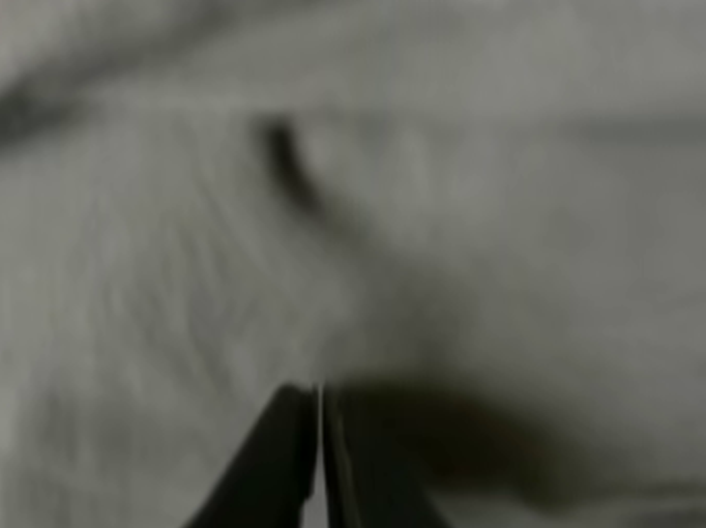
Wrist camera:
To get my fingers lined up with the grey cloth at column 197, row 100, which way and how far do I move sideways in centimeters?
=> 2.4 to the left
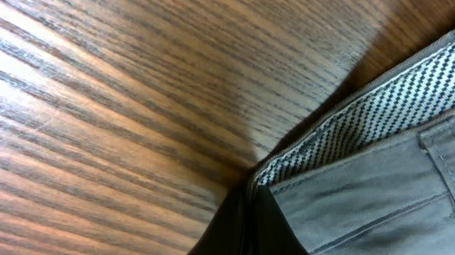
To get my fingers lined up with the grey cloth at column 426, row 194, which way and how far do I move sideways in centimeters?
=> 7.4 to the right
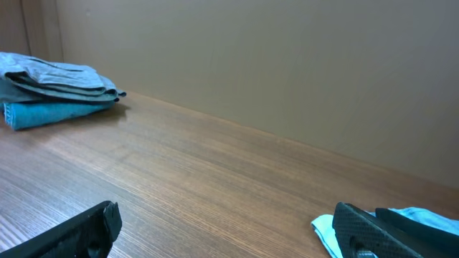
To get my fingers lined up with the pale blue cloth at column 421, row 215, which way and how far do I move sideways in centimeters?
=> 32.0 to the right
